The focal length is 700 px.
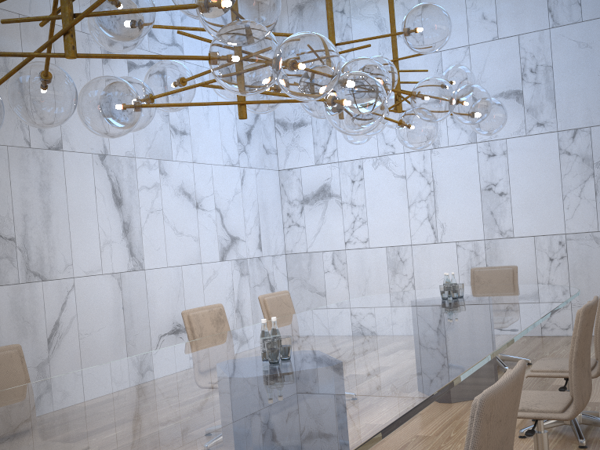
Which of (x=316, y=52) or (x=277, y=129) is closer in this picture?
(x=316, y=52)

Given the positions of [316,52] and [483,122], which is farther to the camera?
[483,122]

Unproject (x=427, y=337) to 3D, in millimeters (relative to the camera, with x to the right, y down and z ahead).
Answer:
(711, 626, 3828)

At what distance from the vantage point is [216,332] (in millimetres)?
5244

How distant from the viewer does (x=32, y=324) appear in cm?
645

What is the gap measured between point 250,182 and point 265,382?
271 inches

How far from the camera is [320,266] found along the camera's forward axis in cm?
1007

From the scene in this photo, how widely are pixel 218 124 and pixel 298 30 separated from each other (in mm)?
2071

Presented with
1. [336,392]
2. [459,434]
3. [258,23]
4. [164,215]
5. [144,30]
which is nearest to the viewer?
[258,23]

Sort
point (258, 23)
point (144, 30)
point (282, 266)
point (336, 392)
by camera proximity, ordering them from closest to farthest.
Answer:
1. point (258, 23)
2. point (336, 392)
3. point (144, 30)
4. point (282, 266)

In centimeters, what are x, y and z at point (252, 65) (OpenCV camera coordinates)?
(-17, -59, 262)

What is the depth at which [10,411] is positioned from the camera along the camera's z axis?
2.83m

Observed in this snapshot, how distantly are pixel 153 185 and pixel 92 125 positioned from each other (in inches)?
193

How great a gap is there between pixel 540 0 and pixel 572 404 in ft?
20.6

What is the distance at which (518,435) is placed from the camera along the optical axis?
460 cm

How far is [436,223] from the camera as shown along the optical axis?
30.1 ft

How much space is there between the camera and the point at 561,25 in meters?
8.34

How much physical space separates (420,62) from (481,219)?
2253 mm

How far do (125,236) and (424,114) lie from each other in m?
4.26

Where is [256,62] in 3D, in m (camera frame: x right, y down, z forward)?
(-0.16, -0.61, 2.62)

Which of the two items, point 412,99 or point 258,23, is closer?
point 258,23

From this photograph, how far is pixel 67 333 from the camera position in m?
6.77

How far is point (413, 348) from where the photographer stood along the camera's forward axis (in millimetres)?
3506
